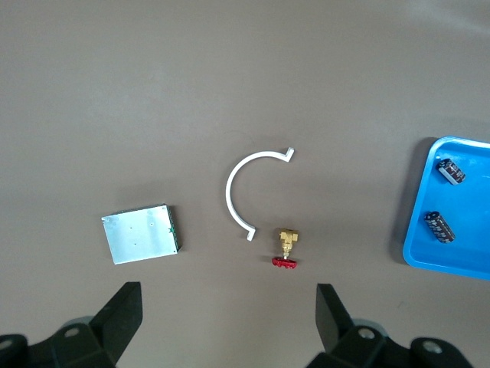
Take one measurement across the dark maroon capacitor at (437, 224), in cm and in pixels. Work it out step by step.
Real size: about 6.9 cm
Edges: (429, 212), (449, 242)
Apparent size = sqrt((449 - 429)^2 + (242 - 212)^2) = 36 px
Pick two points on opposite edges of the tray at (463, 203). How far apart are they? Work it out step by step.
Real size: about 26.0 cm
Edges: (445, 271), (468, 140)
Apparent size = sqrt((468 - 445)^2 + (271 - 140)^2) = 133 px
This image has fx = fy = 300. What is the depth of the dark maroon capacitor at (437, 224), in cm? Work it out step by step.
Distance from the camera = focal length * real size / apparent size = 300 * 6.9 / 36 = 57.5 cm
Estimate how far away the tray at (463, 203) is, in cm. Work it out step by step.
Distance from the camera = focal length * real size / apparent size = 300 * 26.0 / 133 = 58.6 cm
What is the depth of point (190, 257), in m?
0.619
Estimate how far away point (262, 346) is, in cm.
64.9
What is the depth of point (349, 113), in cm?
57.7
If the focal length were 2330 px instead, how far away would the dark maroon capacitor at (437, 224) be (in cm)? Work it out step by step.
Distance from the camera = focal length * real size / apparent size = 2330 * 6.9 / 36 = 446.6 cm
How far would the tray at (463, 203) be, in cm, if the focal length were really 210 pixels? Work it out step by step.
Distance from the camera = focal length * real size / apparent size = 210 * 26.0 / 133 = 41.1 cm
